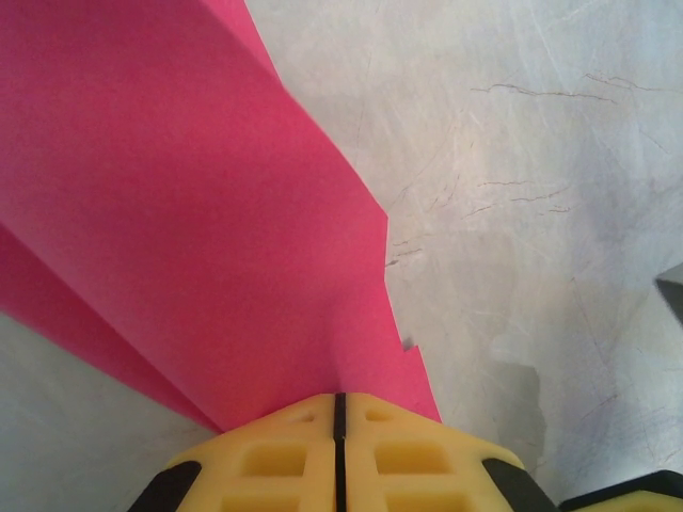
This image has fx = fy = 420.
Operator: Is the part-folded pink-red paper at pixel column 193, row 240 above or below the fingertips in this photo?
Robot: Above
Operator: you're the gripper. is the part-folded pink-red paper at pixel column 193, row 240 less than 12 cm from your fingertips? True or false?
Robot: True
